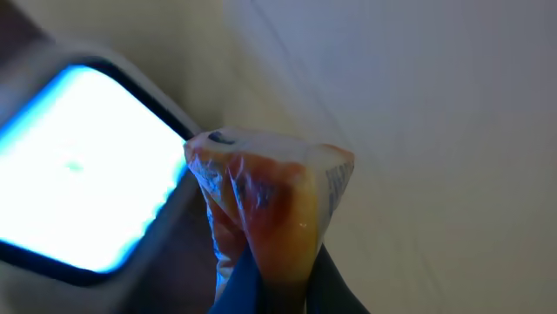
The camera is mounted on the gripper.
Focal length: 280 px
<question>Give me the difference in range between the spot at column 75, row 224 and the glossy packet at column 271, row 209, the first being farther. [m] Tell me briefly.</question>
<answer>Around 0.042 metres, I think.</answer>
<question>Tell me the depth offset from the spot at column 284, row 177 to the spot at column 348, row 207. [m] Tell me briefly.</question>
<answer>About 0.165 metres.</answer>
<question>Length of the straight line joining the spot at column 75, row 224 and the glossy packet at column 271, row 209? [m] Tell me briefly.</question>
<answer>Looks like 0.091 metres.</answer>
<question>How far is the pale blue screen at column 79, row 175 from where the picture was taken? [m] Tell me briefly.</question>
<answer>0.114 metres or so.</answer>
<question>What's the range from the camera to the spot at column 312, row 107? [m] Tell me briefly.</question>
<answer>Estimated at 0.183 metres.</answer>
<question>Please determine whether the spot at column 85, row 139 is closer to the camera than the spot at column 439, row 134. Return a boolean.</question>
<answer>True</answer>
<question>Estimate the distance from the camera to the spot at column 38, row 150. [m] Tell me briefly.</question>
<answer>I'd say 0.104 metres.</answer>
